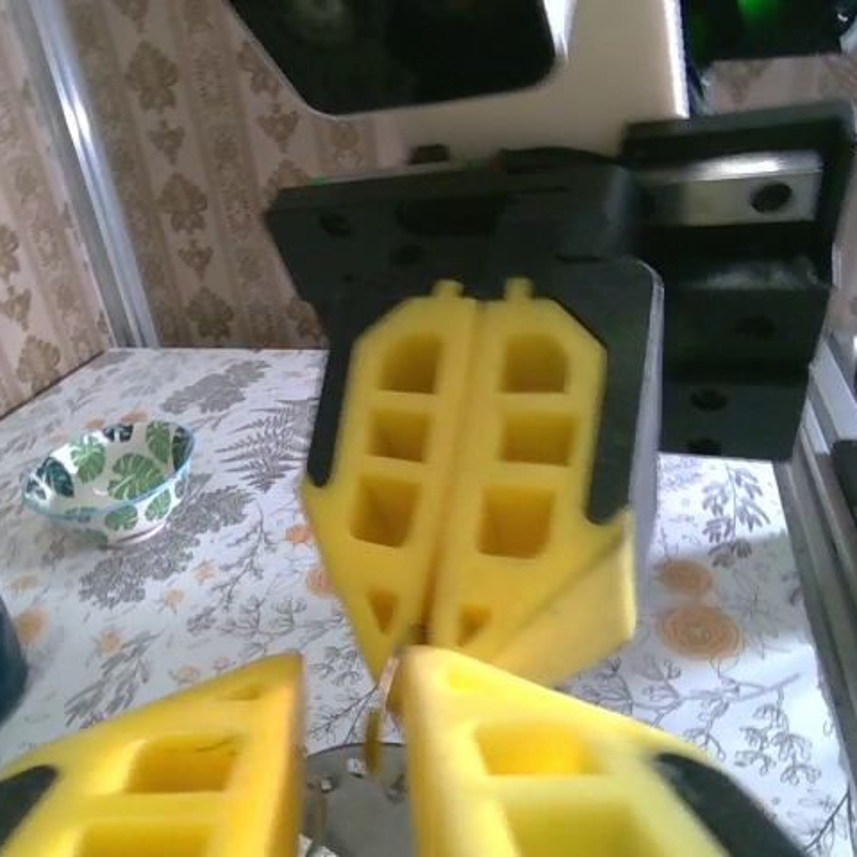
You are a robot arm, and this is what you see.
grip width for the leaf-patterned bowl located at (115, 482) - 0.116 m
